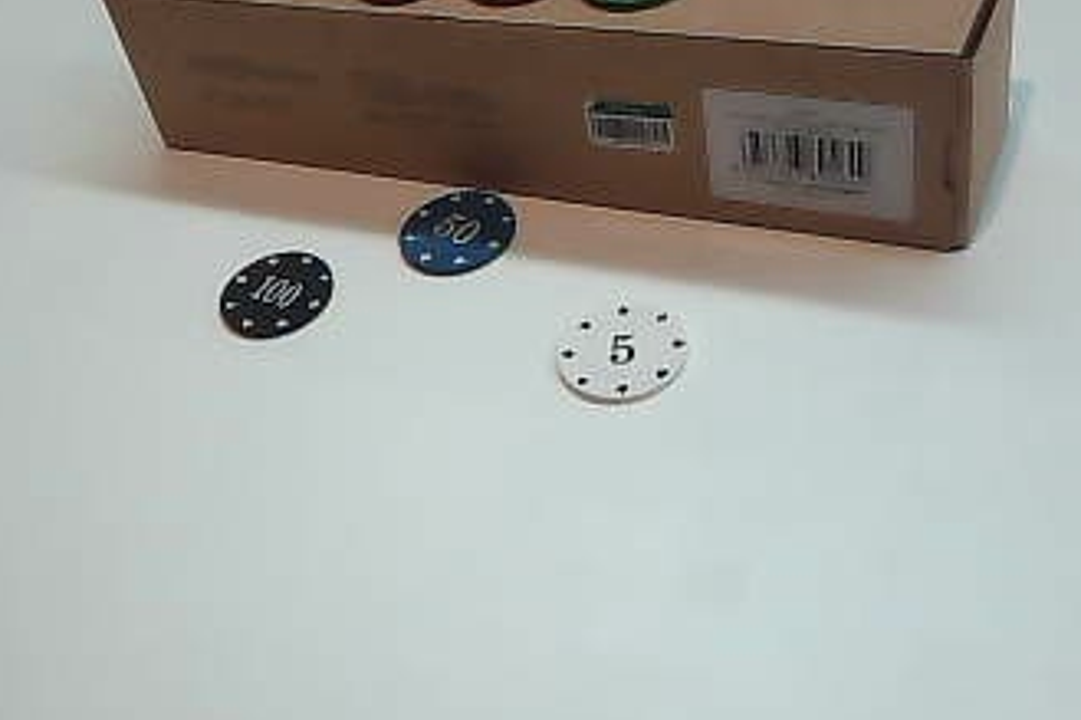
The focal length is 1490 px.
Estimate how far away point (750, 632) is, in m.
0.364
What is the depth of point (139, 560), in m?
0.427
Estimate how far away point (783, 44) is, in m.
0.409
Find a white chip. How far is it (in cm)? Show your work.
Pixel: (629, 350)
Opposite edges: (556, 353), (688, 353)
Size in pixels = 688 - 556 = 132 px
Physical size ≈ 3.8 cm
Distance = focal length * physical size / size in pixels = 1490 * 3.8 / 132 = 42.9 cm
